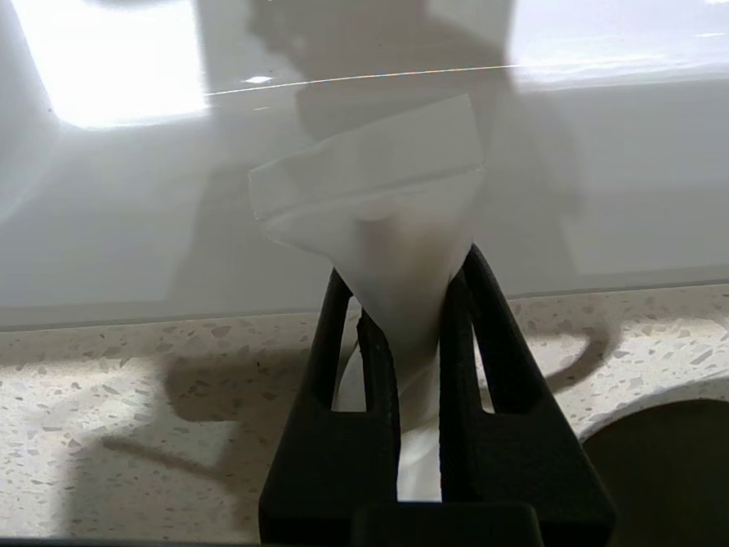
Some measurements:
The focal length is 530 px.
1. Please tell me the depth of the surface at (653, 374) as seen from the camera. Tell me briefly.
Looks like 146 mm.
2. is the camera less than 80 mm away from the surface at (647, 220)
Nope.
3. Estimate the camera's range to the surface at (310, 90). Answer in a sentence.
Its depth is about 209 mm.
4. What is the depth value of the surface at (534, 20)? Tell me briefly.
About 202 mm.
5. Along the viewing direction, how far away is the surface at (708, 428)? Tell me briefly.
149 mm, roughly.
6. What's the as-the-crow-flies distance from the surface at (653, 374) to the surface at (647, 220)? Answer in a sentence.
They're about 49 mm apart.
